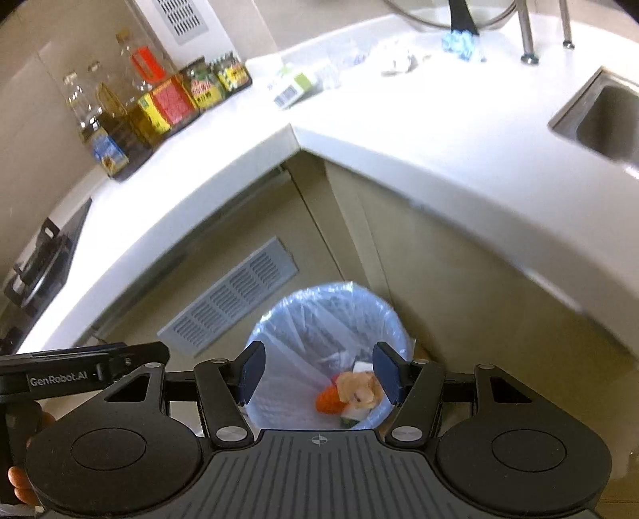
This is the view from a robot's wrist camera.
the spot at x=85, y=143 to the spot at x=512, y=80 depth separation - 7.9 inches
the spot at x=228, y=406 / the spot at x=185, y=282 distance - 13.3 inches
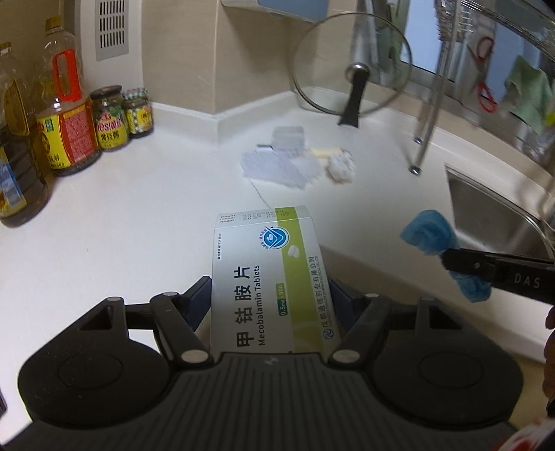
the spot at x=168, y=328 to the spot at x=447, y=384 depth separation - 1.3 inches
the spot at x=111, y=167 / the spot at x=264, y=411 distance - 18.1 inches
